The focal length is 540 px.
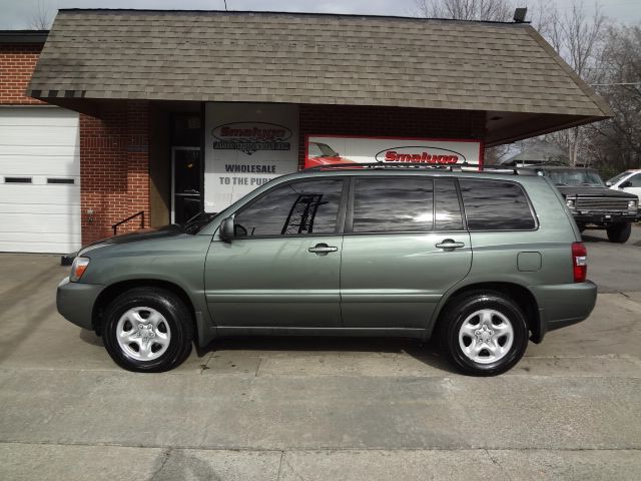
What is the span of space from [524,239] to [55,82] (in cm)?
708

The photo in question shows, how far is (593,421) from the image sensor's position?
3.79 metres

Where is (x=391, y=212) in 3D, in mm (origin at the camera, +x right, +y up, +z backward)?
(595, 232, -4543)

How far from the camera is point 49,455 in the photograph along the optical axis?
330 cm

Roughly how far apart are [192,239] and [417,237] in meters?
1.86

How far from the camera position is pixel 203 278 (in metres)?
4.43

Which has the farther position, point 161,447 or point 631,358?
point 631,358

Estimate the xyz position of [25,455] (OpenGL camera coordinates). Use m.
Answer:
(-1.80, -1.31, -3.29)

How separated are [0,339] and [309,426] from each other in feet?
11.8

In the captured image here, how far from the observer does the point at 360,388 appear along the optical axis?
4301 mm

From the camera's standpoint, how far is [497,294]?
4523 mm

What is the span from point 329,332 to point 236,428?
1.23m

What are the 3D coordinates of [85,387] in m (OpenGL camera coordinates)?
(-1.87, -1.17, -4.30)

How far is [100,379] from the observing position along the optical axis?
4.45m

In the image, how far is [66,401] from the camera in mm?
4055

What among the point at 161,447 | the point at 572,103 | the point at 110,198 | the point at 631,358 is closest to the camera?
the point at 161,447

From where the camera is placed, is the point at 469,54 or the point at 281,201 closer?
the point at 281,201

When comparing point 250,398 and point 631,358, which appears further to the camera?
point 631,358

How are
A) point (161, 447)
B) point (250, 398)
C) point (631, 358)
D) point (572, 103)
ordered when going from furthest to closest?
1. point (572, 103)
2. point (631, 358)
3. point (250, 398)
4. point (161, 447)

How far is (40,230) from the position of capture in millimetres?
10172

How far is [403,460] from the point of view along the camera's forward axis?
10.8 feet

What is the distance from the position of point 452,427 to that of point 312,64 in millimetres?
6263

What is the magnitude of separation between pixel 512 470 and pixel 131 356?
307cm
